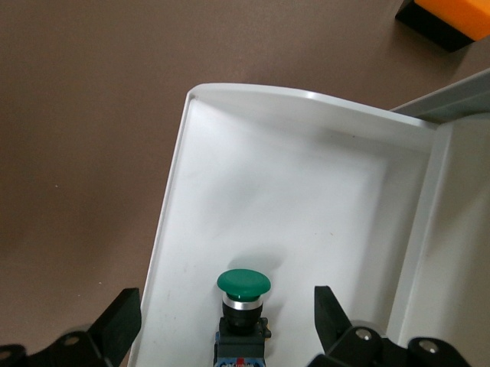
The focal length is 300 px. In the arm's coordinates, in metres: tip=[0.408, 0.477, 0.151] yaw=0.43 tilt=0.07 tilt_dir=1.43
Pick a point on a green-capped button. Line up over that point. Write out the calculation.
Green-capped button: at (243, 284)
Where the gripper would land: (228, 257)
Offset right in the picture ≈ 0.010 m
Offset up in the picture ≈ -0.011 m
Picture right, in the arm's axes = (cos(yaw), sin(yaw)) = (cos(0.43), sin(0.43)) = (0.909, 0.417)
Picture up, in the arm's axes = (-sin(yaw), cos(yaw)) = (-0.417, 0.909)
Move = offset right × picture right + offset up × picture up = 0.010 × (0.909, 0.417) + (-0.011) × (-0.417, 0.909) = (0.014, -0.006) m
Goal = tip + move = (0.408, 0.477) + (0.014, -0.006) = (0.422, 0.471) m
Length of the move = √(0.014² + (-0.006)²) = 0.015 m
Lined up before the move (within 0.02 m)? 0.015 < 0.02, so yes
